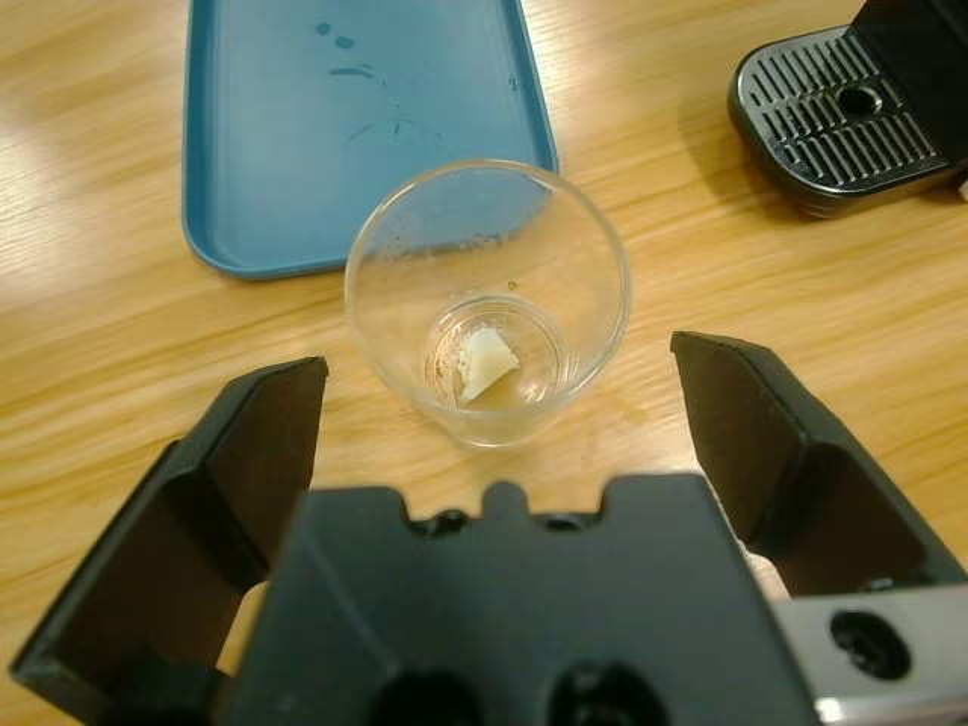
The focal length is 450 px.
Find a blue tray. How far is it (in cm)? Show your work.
Location: (324, 102)
Endpoints: (185, 139), (551, 139)
Apparent span = 551 - 185 = 366 px
Physical span ~ 17.5 cm
Distance from the camera = focal length * physical span / apparent span = 450 * 17.5 / 366 = 21.5 cm
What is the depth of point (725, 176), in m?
0.214
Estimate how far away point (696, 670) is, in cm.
4.0
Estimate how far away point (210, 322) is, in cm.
20.0
